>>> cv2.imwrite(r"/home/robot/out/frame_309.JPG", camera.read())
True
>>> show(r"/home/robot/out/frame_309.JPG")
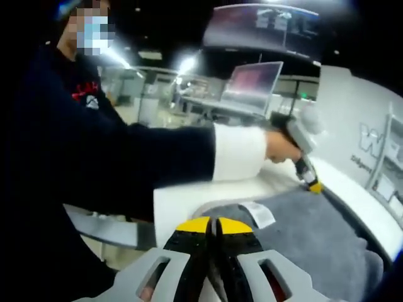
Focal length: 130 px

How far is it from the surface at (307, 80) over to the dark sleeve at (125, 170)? Around 405.2 centimeters
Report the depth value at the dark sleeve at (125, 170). Around 15.0 centimeters
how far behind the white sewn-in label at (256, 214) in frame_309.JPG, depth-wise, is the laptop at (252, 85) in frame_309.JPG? Around 35.1 centimeters
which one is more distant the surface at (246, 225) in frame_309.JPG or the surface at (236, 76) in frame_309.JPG The surface at (236, 76) in frame_309.JPG
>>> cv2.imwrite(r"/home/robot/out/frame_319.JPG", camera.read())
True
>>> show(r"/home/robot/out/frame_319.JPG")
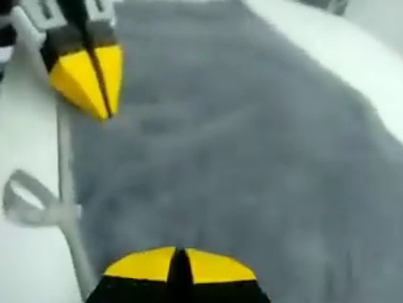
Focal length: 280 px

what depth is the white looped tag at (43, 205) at Around 12.3 centimeters
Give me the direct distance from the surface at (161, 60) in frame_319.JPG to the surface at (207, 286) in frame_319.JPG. Around 22.0 centimeters
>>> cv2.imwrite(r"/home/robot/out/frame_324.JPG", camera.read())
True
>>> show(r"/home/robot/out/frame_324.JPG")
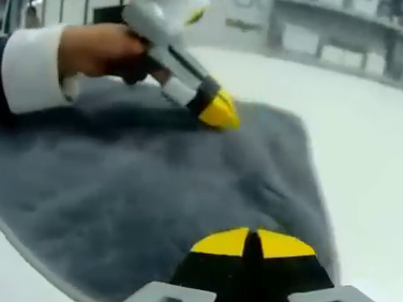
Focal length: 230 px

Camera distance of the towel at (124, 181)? Around 16.8 centimeters
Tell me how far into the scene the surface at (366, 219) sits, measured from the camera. Around 13.9 centimeters
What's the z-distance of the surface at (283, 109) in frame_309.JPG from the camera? Around 333.7 centimeters
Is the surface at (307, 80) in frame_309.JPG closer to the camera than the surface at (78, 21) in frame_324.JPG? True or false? True
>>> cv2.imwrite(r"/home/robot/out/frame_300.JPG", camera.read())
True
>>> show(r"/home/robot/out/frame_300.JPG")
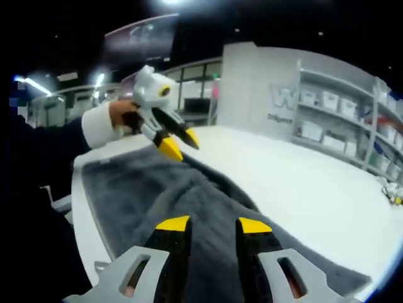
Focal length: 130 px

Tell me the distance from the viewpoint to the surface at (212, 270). Around 11.1 centimeters
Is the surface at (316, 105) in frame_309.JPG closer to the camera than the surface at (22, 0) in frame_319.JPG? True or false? False
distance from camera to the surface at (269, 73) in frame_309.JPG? Around 42.0 centimeters
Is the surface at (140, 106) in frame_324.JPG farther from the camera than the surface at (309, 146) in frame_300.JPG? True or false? False
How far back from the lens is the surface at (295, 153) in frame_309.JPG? Around 22.5 centimeters
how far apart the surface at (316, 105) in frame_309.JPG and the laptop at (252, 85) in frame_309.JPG Around 244.8 centimeters
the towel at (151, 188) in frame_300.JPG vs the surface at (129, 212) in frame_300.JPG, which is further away The towel at (151, 188) in frame_300.JPG
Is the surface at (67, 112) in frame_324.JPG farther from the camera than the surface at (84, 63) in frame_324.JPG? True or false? True
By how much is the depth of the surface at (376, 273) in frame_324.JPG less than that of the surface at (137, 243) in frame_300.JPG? 3.4 centimeters
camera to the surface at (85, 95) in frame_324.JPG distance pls Around 33.1 centimeters
